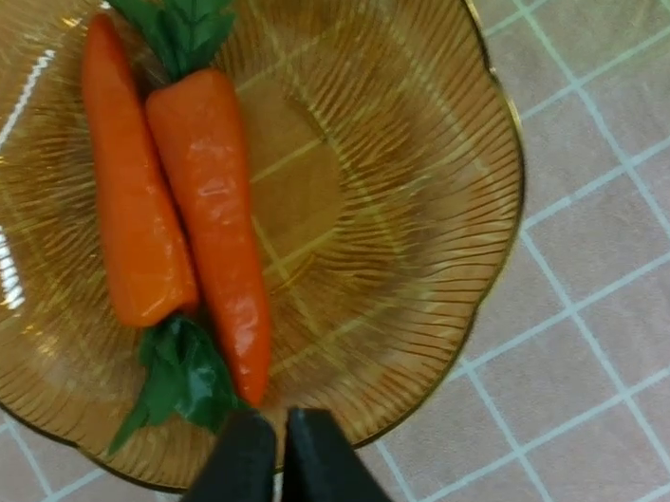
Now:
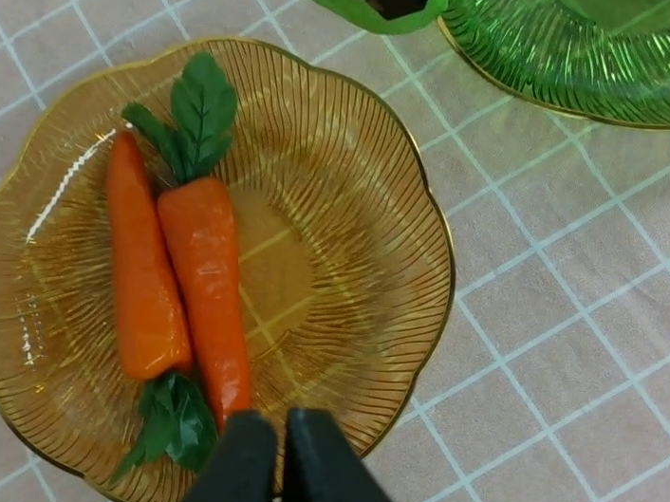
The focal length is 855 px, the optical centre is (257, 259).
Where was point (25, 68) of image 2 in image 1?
out of view
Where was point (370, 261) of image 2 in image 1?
[412, 184]
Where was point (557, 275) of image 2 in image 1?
[649, 201]
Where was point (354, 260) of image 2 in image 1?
[392, 182]
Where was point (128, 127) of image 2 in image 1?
[104, 8]
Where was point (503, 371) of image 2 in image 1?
[574, 321]
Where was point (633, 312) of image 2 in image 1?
out of view
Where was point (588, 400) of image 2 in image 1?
out of view
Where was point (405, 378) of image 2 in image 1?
[455, 334]
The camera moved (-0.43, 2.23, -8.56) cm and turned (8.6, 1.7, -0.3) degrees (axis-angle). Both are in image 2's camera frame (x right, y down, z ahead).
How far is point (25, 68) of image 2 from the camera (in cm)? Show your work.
Match in image 1: out of view, so can't triangulate
Depth by eye ≈ 52.7 cm
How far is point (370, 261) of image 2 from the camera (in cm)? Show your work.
Match in image 1: (412, 184)
Lens distortion: small
Corrected for the turn = (412, 184) rotated by (-8.6, -1.7, 0.3) degrees = (386, 313)
Disparity in y = 313 − 261 = 52 px
Pixels from centre = 313 − 259 = 54 px
Depth = (focal length × move down − pixels from centre × move ahead) ÷ disparity = (855 × 2.23 − 54 × (-8.56)) ÷ 52 = (1906.65 − (-462.24)) ÷ 52 = 2368.89 ÷ 52 = 45.6 cm
